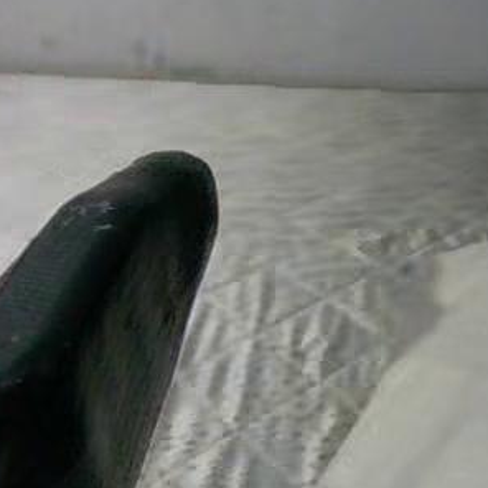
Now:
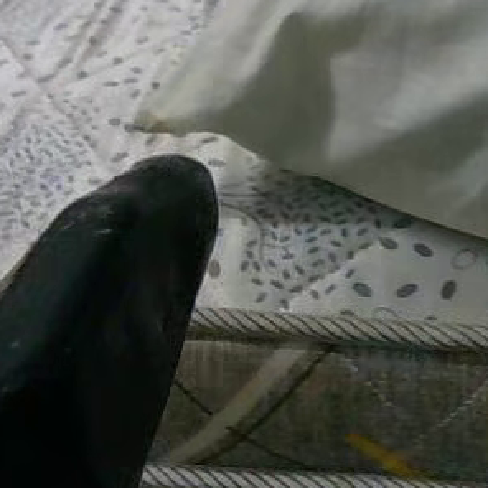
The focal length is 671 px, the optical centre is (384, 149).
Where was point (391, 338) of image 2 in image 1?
out of view
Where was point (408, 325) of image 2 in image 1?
out of view
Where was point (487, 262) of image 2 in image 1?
out of view
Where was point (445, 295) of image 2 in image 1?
out of view
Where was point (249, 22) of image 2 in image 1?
out of view
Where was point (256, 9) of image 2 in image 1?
out of view
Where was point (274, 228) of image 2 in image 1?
out of view
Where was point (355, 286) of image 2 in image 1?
out of view
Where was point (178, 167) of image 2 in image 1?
on the gripper
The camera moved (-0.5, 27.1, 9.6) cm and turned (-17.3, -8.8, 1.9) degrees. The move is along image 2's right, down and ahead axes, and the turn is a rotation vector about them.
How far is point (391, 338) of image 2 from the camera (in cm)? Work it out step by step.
Match in image 1: out of view, so can't triangulate
Depth by eye: about 24.7 cm
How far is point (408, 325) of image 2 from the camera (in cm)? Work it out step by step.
Match in image 1: out of view, so can't triangulate
Depth by eye: about 24.9 cm
